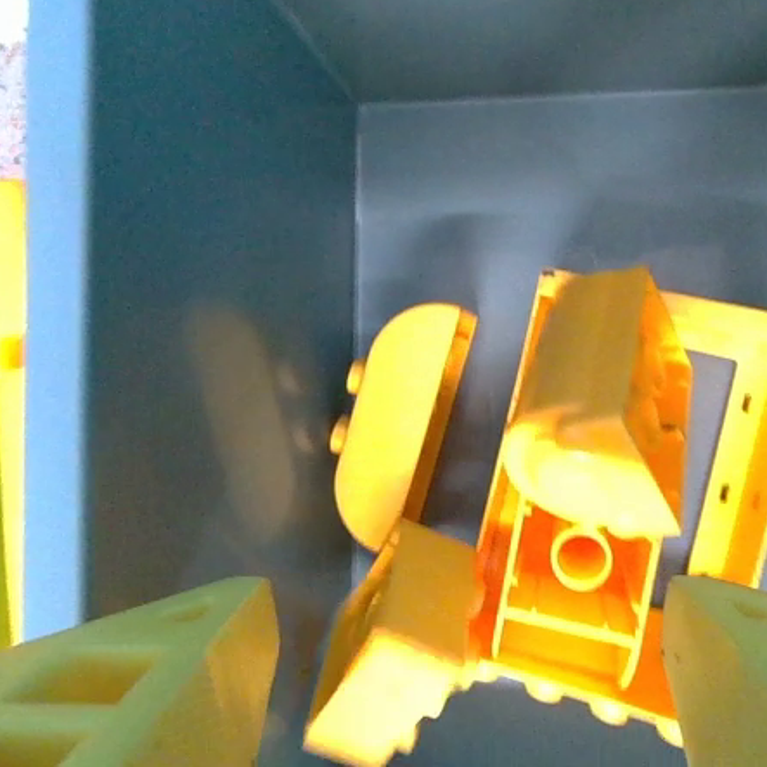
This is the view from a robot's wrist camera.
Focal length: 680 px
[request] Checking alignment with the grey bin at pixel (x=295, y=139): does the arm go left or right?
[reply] left
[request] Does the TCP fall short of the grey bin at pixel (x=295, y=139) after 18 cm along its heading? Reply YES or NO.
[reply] NO.
